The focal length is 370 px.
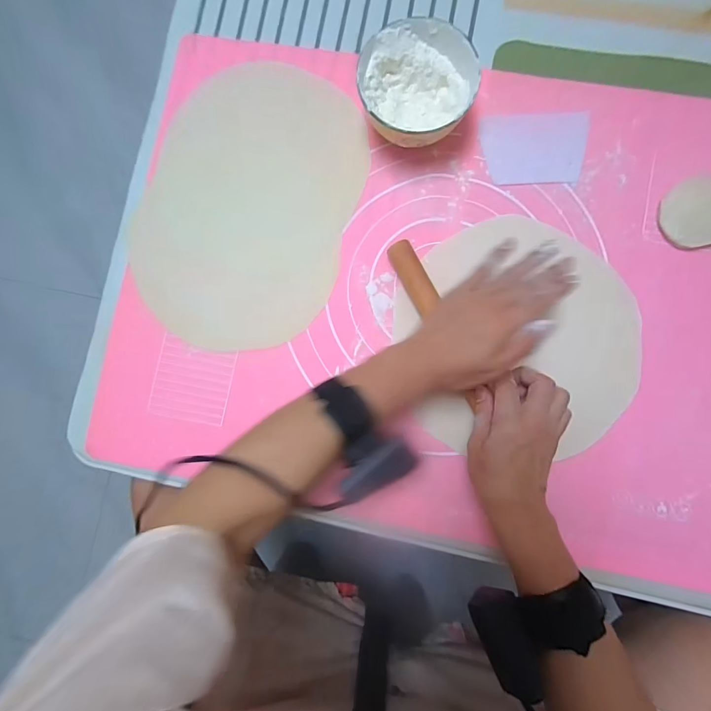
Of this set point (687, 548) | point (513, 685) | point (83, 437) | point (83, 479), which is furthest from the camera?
point (83, 479)

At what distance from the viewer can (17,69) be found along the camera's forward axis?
0.975 metres

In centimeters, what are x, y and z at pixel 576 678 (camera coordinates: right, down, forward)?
(17.1, 25.0, 29.0)

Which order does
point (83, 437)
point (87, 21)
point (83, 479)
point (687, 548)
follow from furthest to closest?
1. point (83, 479)
2. point (87, 21)
3. point (83, 437)
4. point (687, 548)

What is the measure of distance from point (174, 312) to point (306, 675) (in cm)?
42.1

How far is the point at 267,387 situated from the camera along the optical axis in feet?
1.348

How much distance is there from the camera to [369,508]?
404 millimetres

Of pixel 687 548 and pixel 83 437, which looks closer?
pixel 687 548

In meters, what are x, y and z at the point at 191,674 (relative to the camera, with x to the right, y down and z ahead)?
(-0.080, 0.155, 0.182)

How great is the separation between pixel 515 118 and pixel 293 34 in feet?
0.915

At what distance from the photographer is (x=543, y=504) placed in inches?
12.19

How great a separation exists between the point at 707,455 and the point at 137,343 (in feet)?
1.980

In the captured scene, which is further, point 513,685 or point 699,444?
point 699,444

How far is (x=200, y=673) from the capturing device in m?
0.185

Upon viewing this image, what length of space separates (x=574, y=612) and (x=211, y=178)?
1.674 ft

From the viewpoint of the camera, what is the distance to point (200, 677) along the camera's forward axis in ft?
0.605

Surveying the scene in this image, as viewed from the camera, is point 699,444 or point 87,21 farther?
point 87,21

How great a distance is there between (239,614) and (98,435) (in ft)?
0.822

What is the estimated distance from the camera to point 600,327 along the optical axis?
1.287ft

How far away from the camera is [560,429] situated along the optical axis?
33.4 centimetres

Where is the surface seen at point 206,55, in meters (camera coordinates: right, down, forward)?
(-0.177, -0.358, 0.447)

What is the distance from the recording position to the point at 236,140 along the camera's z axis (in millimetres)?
402

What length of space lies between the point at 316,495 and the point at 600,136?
0.468 m
